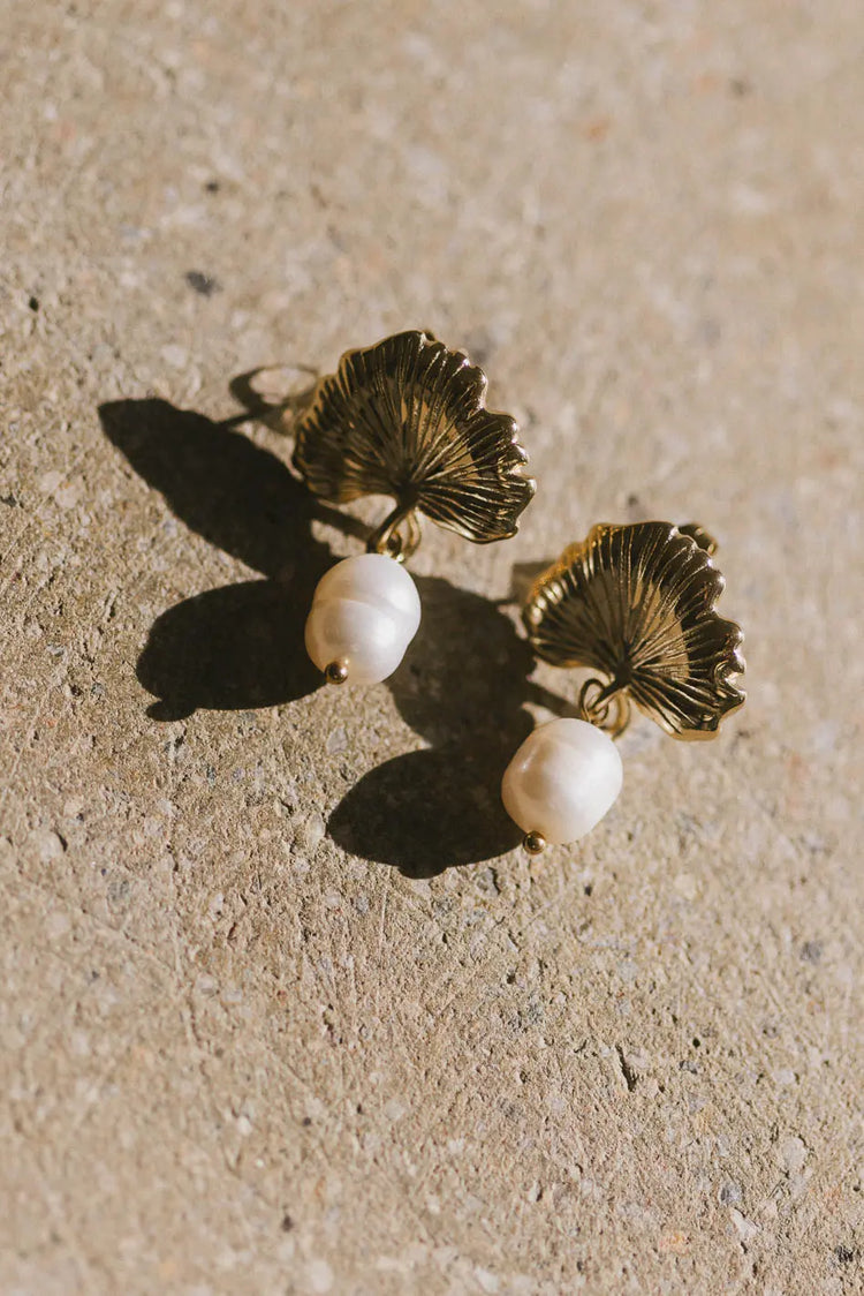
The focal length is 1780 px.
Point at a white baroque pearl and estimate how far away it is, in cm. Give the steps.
Position in the image: (363, 617)
Edge pixels: (349, 680), (385, 555)
Span in pixels = √((385 − 349)² + (680 − 555)²) = 130 px
Real span ≈ 1.1 cm
Depth = focal length × real span / span in pixels = 1780 × 1.1 / 130 = 15.1 cm
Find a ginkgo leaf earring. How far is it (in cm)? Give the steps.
Position in the image: (406, 460)
Edge pixels: (354, 680), (437, 341)
Span in pixels = √((437 − 354)² + (680 − 341)²) = 349 px
Real span ≈ 3.0 cm
Depth = focal length × real span / span in pixels = 1780 × 3.0 / 349 = 15.3 cm
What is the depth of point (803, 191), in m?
0.202
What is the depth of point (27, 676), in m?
0.150
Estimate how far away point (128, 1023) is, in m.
0.143
